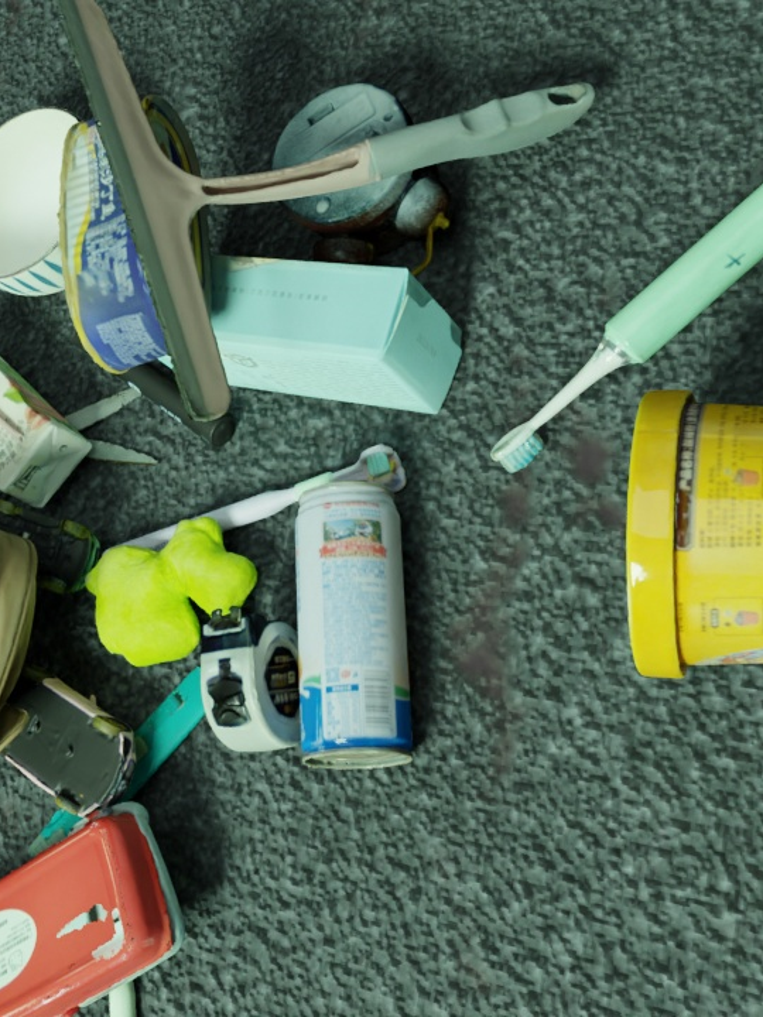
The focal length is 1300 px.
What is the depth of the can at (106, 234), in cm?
66.3
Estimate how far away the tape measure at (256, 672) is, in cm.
64.5
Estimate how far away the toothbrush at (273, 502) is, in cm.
70.8
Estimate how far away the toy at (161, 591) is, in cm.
70.6
